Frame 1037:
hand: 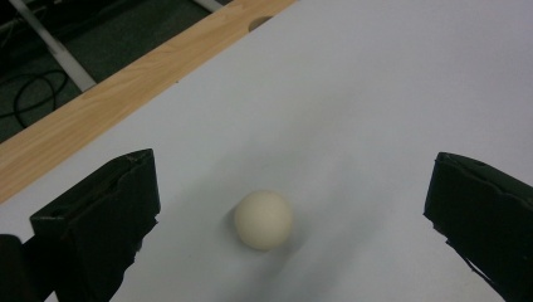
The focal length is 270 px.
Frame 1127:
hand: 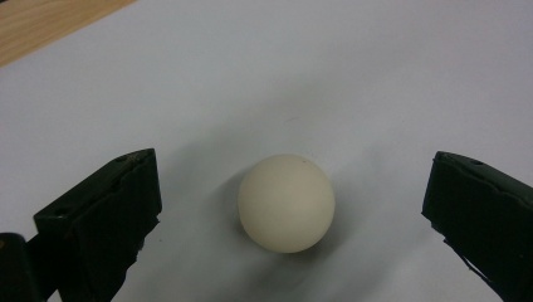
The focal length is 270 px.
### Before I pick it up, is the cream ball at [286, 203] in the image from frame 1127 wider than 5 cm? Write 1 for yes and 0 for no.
0

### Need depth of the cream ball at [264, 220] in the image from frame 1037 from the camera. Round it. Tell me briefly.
The camera is 17 cm from the cream ball at [264, 220] in the image from frame 1037.

